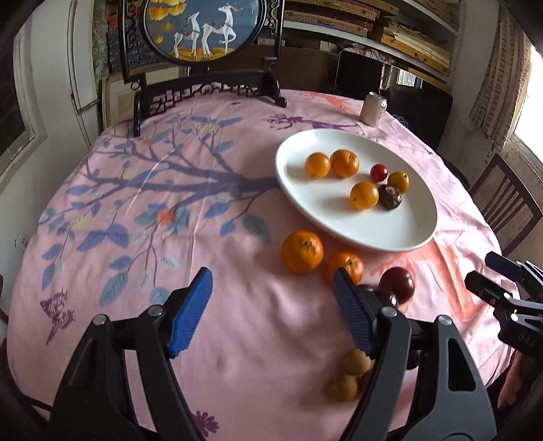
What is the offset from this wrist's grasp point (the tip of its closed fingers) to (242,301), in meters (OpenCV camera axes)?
(-0.026, 0.042, 0.044)

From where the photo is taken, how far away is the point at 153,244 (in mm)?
201

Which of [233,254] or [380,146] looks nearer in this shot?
[233,254]

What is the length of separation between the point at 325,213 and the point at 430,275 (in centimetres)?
16.6

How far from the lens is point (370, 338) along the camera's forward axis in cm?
6.3

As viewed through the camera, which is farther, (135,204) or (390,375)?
(135,204)

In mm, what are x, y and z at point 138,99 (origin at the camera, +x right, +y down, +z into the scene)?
(-298, -259, 345)

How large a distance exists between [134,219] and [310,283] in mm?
220

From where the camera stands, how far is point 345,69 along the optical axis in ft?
3.054

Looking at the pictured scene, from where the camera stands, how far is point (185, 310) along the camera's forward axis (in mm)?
78

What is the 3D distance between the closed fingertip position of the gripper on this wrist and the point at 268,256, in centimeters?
7.8

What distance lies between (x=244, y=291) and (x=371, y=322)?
0.437 feet

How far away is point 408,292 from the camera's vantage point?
15.8cm

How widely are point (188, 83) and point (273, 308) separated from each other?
1.661ft

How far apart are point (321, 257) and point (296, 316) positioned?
0.195 ft

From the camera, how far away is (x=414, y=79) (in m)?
1.624

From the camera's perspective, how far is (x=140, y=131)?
1.197ft

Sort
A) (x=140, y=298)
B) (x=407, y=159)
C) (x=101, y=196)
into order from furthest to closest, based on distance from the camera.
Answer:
(x=407, y=159) > (x=101, y=196) > (x=140, y=298)

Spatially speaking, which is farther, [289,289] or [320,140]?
[320,140]

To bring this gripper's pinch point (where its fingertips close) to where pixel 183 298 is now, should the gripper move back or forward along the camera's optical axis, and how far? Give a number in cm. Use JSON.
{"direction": "back", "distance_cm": 4.7}

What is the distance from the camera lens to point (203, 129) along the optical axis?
0.375 m

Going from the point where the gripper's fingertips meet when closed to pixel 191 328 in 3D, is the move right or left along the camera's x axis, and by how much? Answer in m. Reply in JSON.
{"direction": "left", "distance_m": 0.036}

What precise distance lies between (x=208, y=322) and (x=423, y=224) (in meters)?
0.290

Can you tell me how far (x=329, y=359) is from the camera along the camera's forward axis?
0.143 metres

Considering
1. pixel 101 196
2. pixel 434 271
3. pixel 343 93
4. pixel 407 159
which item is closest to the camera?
pixel 434 271

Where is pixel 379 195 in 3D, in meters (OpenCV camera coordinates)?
(0.152, -0.028, 0.264)

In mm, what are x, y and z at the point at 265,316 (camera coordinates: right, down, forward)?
(-5, 89, 168)
